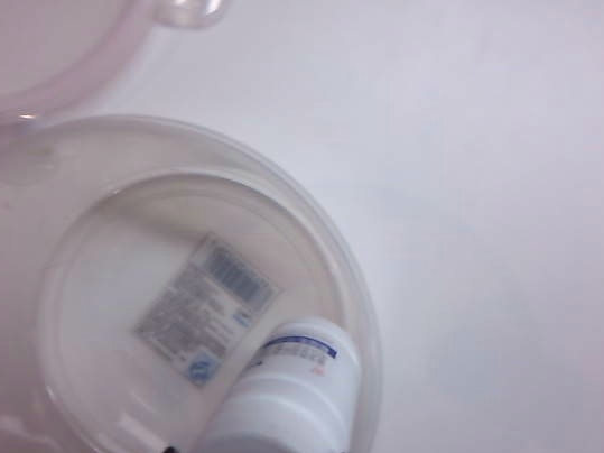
- the printed sticker located at x=207, y=308 to the bottle located at x=286, y=412 dist (inches): 5.1
- width (the printed sticker) (inches): 2.2
- nearest to cam (the printed sticker|the bottle): bottle
